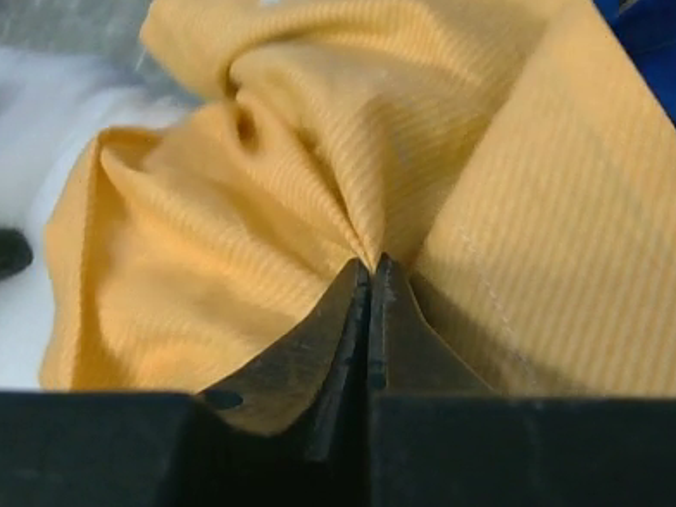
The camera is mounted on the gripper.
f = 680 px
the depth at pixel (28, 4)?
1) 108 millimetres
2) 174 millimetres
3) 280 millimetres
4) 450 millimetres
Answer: 4
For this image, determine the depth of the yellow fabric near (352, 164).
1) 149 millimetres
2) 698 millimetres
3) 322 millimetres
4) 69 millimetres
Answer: 1
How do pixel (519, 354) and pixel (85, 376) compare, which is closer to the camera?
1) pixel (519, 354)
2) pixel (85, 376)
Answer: 1
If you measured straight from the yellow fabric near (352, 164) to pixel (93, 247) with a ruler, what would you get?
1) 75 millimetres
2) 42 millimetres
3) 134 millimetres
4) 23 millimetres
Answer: 1
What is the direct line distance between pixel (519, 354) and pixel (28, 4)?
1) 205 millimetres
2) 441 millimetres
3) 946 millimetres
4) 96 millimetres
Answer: 2
